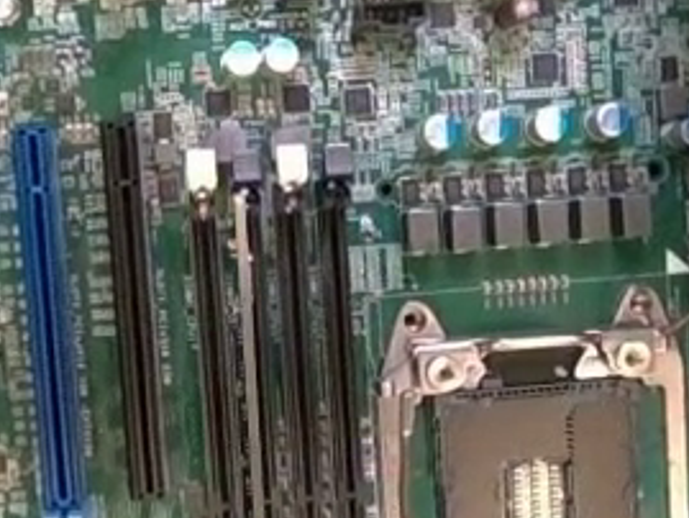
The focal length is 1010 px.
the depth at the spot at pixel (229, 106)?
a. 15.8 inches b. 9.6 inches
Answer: b. 9.6 inches
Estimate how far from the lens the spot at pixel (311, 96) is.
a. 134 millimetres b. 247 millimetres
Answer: b. 247 millimetres
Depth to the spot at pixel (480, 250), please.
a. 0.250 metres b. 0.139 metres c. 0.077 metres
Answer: a. 0.250 metres
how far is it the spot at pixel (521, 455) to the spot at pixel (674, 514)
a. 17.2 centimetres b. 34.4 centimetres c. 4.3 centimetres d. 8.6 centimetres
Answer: c. 4.3 centimetres
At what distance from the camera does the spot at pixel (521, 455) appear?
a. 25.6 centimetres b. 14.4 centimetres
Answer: a. 25.6 centimetres
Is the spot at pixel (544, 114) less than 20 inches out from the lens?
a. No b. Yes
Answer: b. Yes
